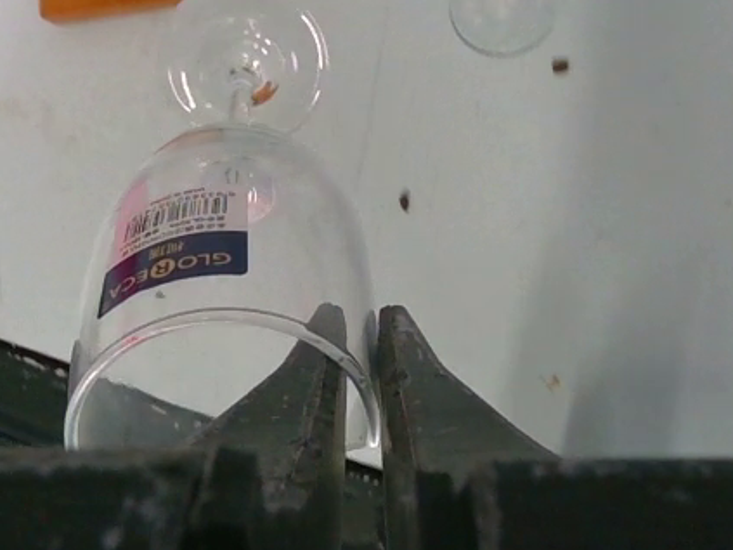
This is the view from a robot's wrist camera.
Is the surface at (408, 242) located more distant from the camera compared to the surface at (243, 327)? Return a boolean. True
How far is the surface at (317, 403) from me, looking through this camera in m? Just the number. 0.093
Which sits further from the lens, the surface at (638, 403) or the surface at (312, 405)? surface at (638, 403)
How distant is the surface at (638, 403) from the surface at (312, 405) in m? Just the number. 0.386
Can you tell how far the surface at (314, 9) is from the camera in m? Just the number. 0.480
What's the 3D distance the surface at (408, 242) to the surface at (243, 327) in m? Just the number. 0.347
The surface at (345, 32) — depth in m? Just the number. 0.475
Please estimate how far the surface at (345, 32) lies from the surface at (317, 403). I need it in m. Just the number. 0.419
